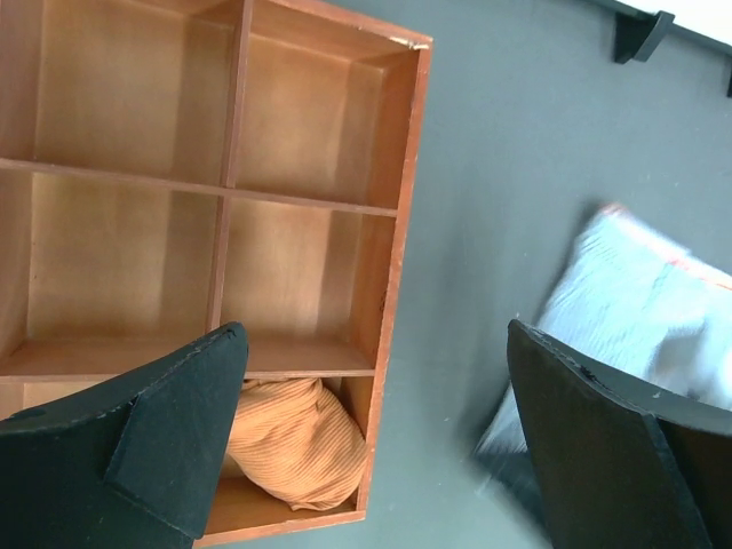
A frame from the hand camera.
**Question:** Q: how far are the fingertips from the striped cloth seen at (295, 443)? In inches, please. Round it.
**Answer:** 4 in.

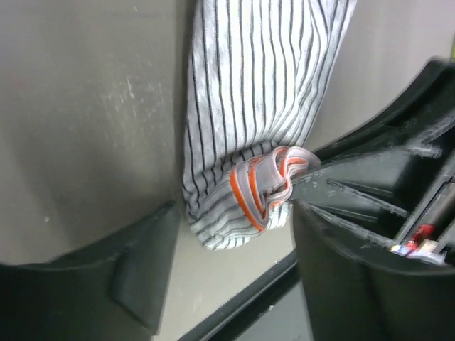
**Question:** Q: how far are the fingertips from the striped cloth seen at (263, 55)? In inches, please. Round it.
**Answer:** 3 in.

